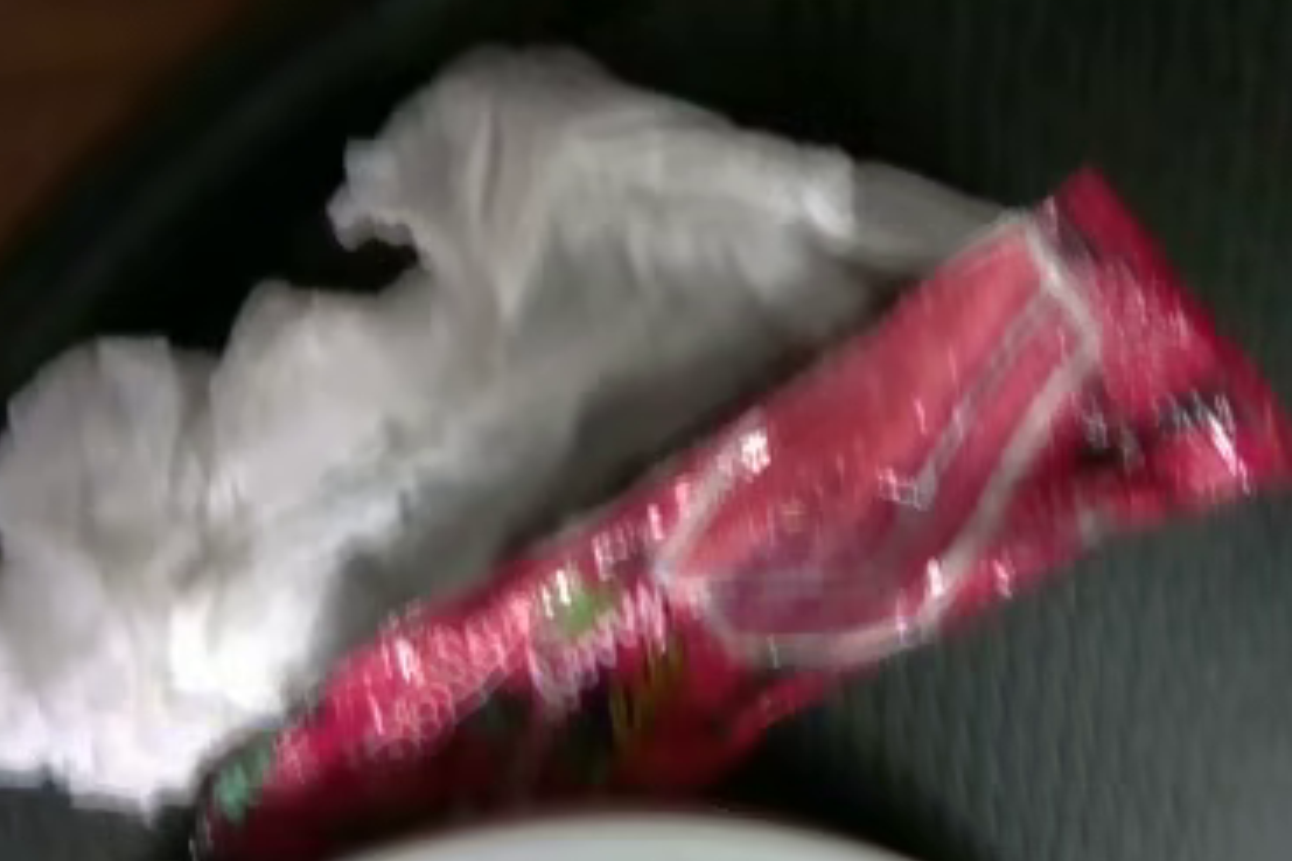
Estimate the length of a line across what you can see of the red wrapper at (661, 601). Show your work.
True size ~ 13.8 cm
Endpoints: (199, 845), (1203, 316)
Size in the image = sqrt((1203 - 199)**2 + (845 - 316)**2) = 1135 px
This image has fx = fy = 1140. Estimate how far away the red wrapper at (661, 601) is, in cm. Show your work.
Distance from the camera = focal length * true size / size in the image = 1140 * 13.8 / 1135 = 13.9 cm
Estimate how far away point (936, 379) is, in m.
0.124
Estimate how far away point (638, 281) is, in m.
0.124
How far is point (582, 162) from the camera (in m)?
0.119
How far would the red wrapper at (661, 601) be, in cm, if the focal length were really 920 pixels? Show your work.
Distance from the camera = focal length * true size / size in the image = 920 * 13.8 / 1135 = 11.2 cm
